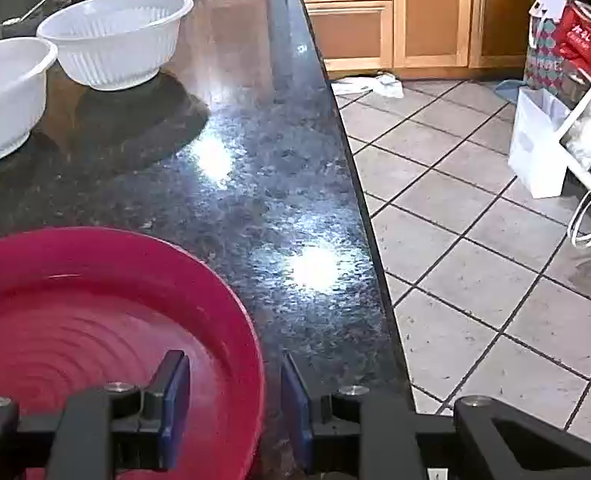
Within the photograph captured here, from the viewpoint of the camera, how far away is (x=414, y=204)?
197.8 centimetres

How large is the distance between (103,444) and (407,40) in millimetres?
2817

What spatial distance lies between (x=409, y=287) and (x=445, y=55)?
1.55 m

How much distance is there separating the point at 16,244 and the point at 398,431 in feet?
0.70

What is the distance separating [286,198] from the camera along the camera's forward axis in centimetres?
29.5

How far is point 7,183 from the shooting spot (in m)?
0.32

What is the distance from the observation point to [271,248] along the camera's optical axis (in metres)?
0.26

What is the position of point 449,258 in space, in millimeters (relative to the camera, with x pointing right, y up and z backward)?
(491, -60, -1746)

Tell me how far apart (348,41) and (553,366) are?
1853mm

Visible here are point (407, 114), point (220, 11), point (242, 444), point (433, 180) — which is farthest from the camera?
point (407, 114)

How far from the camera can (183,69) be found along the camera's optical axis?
44.6 centimetres

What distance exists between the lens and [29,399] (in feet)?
0.63

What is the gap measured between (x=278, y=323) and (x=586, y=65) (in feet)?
6.56

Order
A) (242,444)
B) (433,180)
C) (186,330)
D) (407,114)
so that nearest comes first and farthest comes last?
1. (242,444)
2. (186,330)
3. (433,180)
4. (407,114)

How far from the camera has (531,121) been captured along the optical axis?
1918mm

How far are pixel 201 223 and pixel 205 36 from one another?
0.29 m

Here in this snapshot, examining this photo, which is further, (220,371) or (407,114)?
(407,114)

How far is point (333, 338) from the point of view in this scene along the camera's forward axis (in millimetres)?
219

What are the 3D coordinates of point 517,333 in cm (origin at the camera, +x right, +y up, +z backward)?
(62.8, -26.2, -148.6)

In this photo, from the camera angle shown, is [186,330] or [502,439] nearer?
[502,439]

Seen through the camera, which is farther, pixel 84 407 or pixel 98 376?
pixel 98 376

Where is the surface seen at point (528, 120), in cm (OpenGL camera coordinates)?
(87.2, 43.3, -192.9)

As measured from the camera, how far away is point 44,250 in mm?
240
